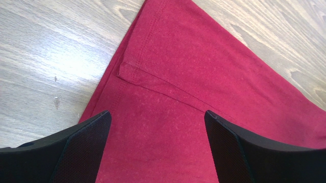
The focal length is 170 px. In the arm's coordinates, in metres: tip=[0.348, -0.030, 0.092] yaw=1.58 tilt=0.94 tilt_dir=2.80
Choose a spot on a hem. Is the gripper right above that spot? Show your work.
Hem: at (153, 76)
Where the gripper would land: (135, 107)
Offset right in the picture ≈ 0.024 m
Offset up in the picture ≈ 0.042 m
Picture right, in the arm's axes = (cos(yaw), sin(yaw)) = (cos(1.58), sin(1.58)) = (-0.009, 1.000)
Picture up, in the arm's axes = (-sin(yaw), cos(yaw)) = (-1.000, -0.009)
Move = offset right × picture right + offset up × picture up = 0.024 × (-0.009, 1.000) + 0.042 × (-1.000, -0.009) = (-0.042, 0.024) m
New position = tip + move = (0.348, -0.030) + (-0.042, 0.024) = (0.306, -0.006) m
Distance to move = √((-0.042)² + 0.024²) = 0.048 m
Lined up (within 0.02 m)? 0.048 ≥ 0.02, so no
